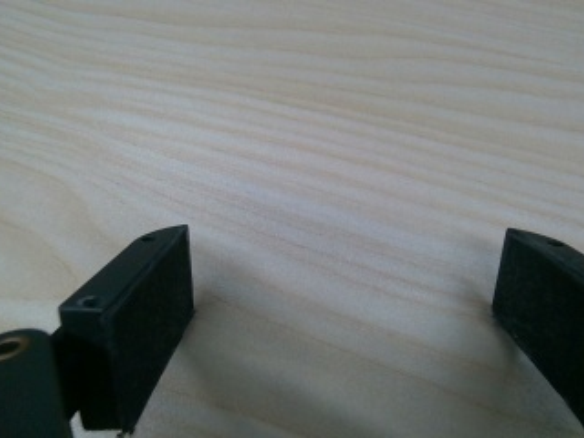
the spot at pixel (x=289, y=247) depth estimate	110 millimetres
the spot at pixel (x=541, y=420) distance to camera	87 millimetres
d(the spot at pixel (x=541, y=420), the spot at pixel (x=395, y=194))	66 millimetres
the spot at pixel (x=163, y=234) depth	83 millimetres
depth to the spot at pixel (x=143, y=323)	68 millimetres
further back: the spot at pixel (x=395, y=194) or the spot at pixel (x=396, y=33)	The spot at pixel (x=396, y=33)
